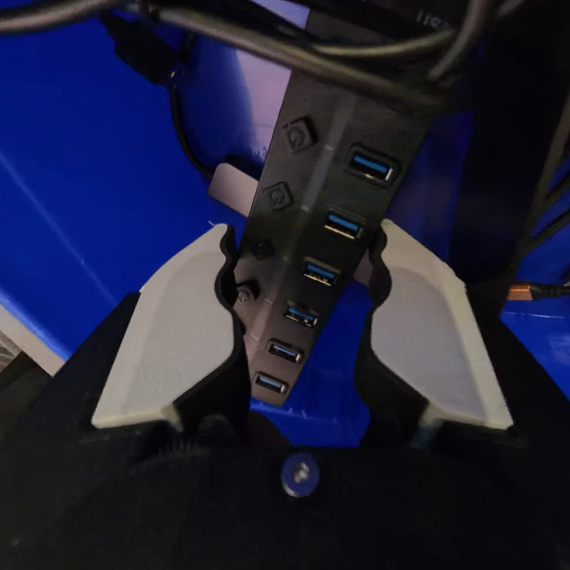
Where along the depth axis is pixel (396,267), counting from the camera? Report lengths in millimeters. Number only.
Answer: 97
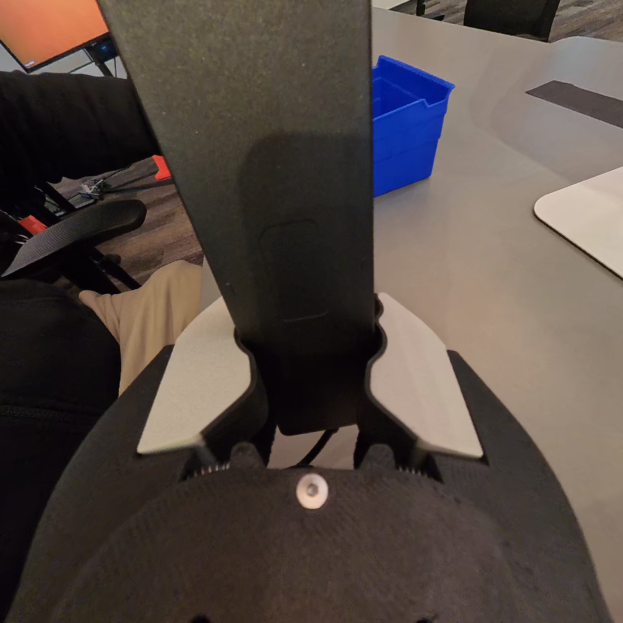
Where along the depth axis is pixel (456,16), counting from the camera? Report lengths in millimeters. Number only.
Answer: 2921
